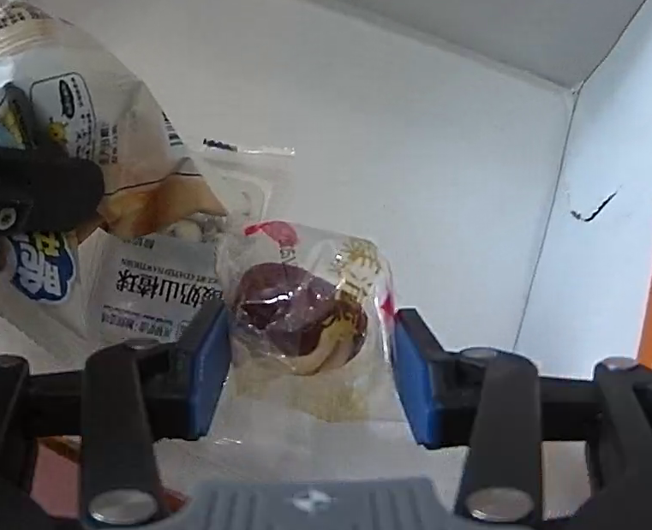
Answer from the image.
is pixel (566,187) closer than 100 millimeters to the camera No.
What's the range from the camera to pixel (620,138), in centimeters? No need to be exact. About 20 centimeters.
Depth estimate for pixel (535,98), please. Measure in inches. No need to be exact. Estimated at 11 inches.
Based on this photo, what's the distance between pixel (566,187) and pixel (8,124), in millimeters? 205 millimeters
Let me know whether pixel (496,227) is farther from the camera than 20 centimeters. Yes.
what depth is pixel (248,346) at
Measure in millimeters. The depth is 143 millimeters.
